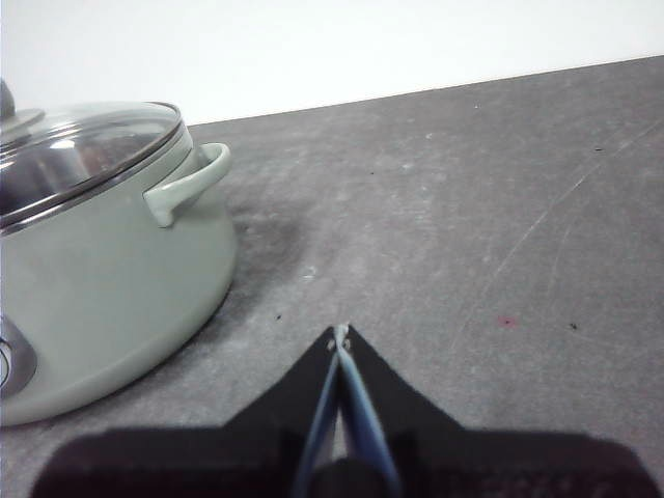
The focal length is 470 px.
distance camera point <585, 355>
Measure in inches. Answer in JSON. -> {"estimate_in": 10.3}
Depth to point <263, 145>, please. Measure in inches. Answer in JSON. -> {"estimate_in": 26.8}
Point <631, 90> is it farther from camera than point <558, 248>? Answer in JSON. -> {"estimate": true}
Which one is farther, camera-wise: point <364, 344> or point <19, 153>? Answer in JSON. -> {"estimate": "point <19, 153>"}
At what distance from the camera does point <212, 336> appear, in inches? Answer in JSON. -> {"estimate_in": 13.5}
